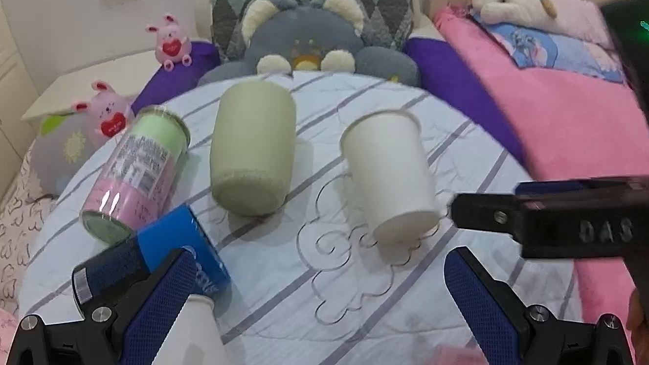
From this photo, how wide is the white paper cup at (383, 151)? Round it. 0.05 m.
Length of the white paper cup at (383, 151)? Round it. 0.10 m.
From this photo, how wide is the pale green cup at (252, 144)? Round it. 0.07 m.
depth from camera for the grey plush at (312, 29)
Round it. 0.76 m.
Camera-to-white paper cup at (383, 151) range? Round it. 0.21 m.
